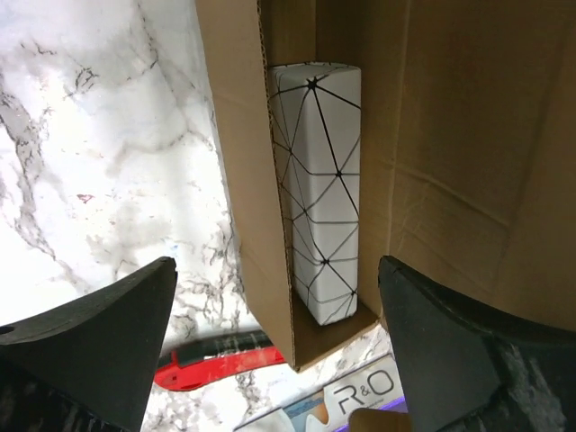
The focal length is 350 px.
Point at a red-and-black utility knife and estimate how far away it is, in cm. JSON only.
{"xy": [202, 362], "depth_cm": 27.7}
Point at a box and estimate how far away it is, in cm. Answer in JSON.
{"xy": [469, 155], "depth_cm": 13.3}
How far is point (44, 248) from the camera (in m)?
0.219
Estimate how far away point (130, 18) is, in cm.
17.8
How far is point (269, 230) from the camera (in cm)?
18.2
